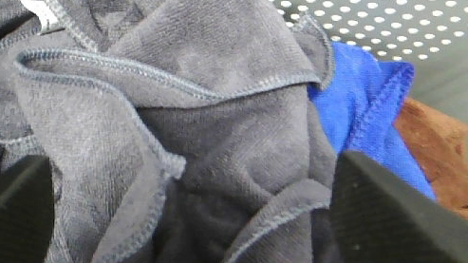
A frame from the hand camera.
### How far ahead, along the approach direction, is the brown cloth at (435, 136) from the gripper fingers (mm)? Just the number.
131

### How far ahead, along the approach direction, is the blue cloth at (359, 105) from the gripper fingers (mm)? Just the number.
120

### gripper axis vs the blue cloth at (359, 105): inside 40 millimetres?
No.

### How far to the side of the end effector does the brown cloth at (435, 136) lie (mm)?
139 to the right

